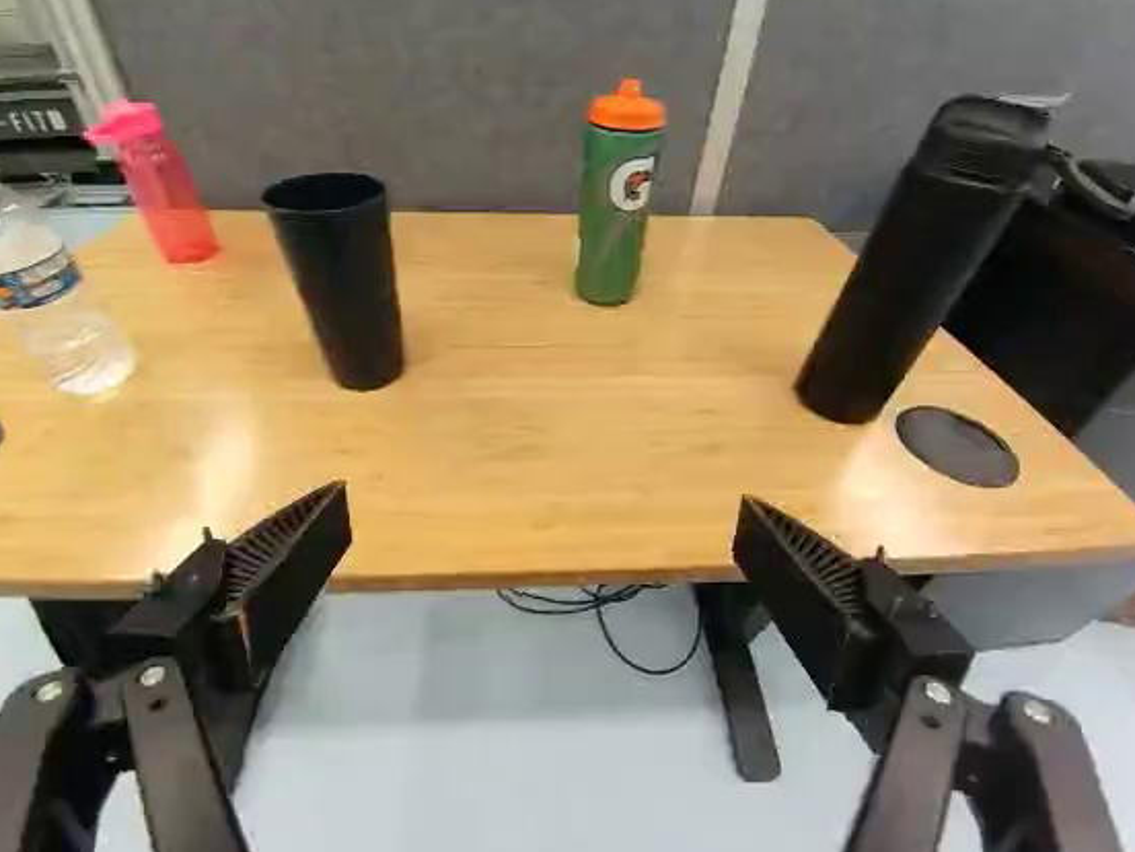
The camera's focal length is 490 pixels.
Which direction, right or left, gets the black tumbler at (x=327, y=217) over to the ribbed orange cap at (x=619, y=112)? right
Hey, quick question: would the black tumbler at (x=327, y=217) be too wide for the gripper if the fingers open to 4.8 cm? yes
